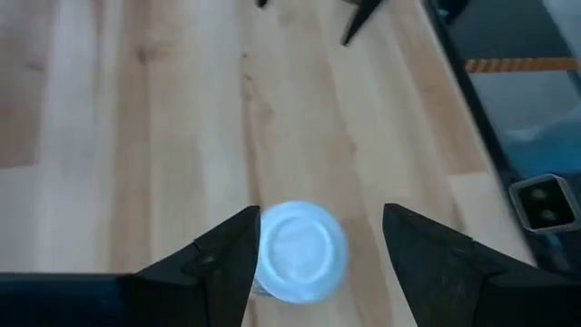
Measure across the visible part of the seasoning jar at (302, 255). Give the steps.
True span ≈ 4.4 cm
Endpoints: (297, 304), (308, 202)
Apparent span = sqrt((308 - 297)^2 + (304 - 202)^2) = 103 px
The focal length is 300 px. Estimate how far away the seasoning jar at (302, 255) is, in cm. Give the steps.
Depth = focal length * true span / apparent span = 300 * 4.4 / 103 = 12.8 cm
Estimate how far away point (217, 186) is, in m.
0.24
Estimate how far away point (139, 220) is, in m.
0.23
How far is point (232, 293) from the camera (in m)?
0.07
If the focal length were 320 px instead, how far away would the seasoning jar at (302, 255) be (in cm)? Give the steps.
Depth = focal length * true span / apparent span = 320 * 4.4 / 103 = 13.7 cm
